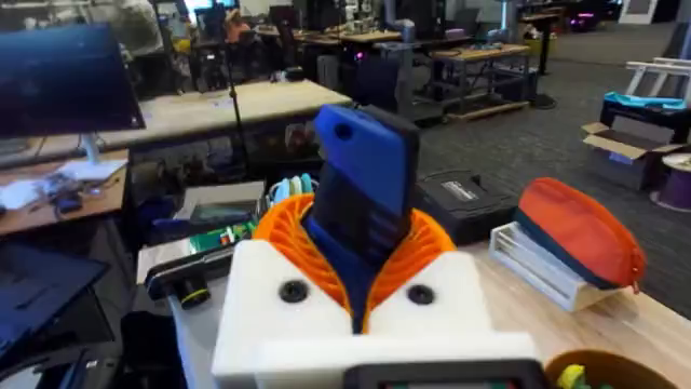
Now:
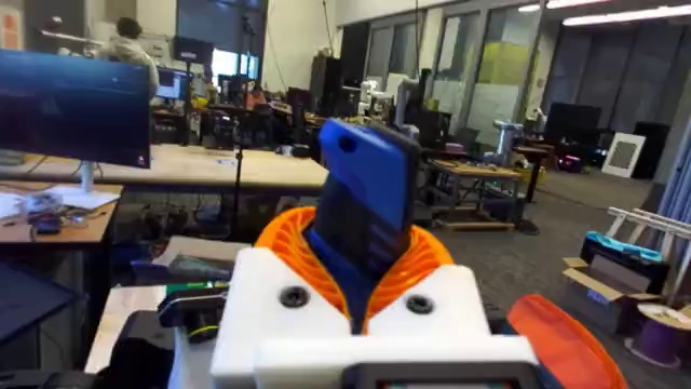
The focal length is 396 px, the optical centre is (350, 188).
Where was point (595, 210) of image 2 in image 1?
[613, 67]
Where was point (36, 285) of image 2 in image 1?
[70, 263]
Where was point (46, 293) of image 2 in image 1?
[80, 268]
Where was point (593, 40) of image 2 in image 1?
out of view
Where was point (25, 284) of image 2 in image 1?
[60, 264]
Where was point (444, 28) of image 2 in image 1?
out of view
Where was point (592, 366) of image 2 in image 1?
[604, 236]
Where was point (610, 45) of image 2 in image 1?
out of view
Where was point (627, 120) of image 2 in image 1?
out of view
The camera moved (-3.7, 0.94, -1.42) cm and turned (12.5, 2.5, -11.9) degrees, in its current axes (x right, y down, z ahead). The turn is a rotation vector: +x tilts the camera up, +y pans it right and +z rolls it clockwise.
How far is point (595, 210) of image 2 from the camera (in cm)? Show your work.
In image 1: (613, 67)
Lens distortion: small
With the camera's turn undone = (613, 67) rotated by (-12.5, -2.5, 11.9) degrees = (592, 210)
Disparity in x = 592 - 595 = -3 px, too small to triangulate
Estimated depth ~ 587.7 cm
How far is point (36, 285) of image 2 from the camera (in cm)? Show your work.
In image 1: (70, 263)
Lens distortion: small
With the camera's turn undone = (70, 263) rotated by (-12.5, -2.5, 11.9) degrees = (8, 293)
Disparity in x = 8 - 36 = -28 px
Pixels from centre = 8 - 350 = -342 px
Depth = (focal length * move right - pixels from centre * move ahead) / disparity = (396 * (-3.7) - (-342) * (-1.42)) / (-28) = (-1465.2 - 485.64) / (-28) = -1950.84 / (-28) = 69.7 cm
